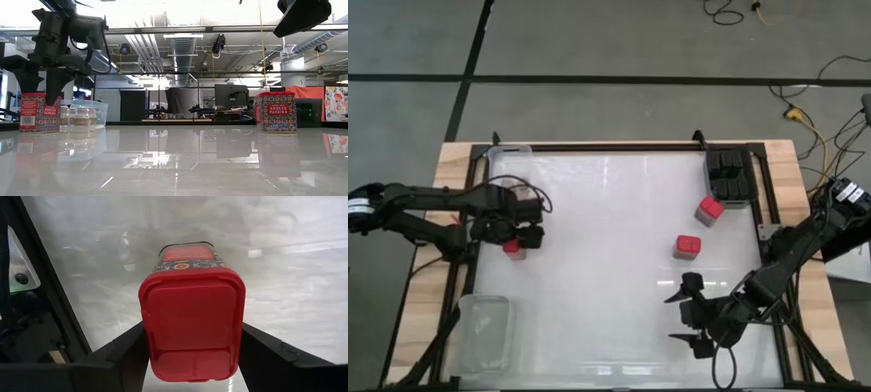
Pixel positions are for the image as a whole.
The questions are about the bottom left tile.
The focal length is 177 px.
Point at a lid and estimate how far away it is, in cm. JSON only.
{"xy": [152, 341], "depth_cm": 8.7}
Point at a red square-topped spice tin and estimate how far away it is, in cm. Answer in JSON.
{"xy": [189, 327], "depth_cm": 8.4}
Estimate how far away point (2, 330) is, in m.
0.122
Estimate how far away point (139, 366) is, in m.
0.081
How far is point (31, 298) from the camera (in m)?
0.147
